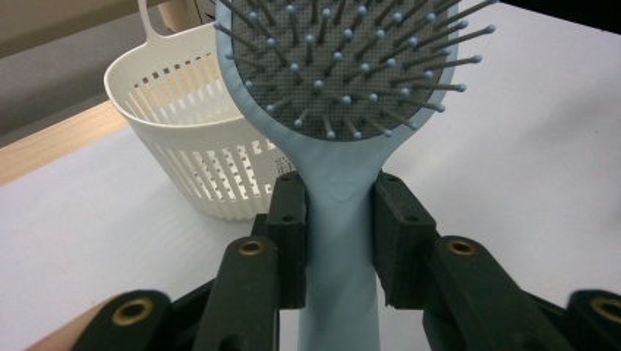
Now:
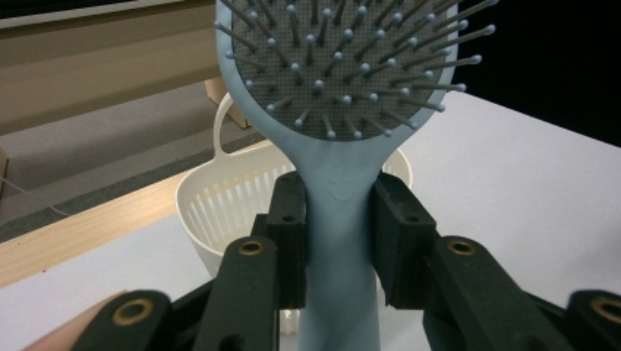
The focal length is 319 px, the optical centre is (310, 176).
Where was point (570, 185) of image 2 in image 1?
[535, 63]
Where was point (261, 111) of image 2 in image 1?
on the gripper
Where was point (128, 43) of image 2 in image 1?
out of view
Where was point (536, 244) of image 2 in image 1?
[497, 121]
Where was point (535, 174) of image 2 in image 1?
[501, 56]
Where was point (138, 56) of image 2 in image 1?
out of view
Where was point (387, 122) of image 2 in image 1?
on the gripper
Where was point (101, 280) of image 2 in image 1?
[56, 193]
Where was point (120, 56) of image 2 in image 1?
out of view
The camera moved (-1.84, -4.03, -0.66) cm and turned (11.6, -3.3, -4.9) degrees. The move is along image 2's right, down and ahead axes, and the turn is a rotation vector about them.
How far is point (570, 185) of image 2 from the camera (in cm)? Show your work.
In image 1: (535, 63)
Lens distortion: small
With the camera's turn undone = (535, 63) rotated by (-11.6, 3.3, 4.9) degrees = (559, 148)
Disparity in y = 148 - 185 = -37 px
Pixels from centre = 148 - 176 = -28 px
Depth = (focal length * move down - pixels from centre * move ahead) / disparity = (319 * (-4.03) - (-28) * (-0.66)) / (-37) = (-1285.57 - 18.48) / (-37) = -1304.05 / (-37) = 35.2 cm
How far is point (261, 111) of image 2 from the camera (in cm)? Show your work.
In image 1: it moves with the camera, so can't triangulate
Estimated depth: about 8.8 cm
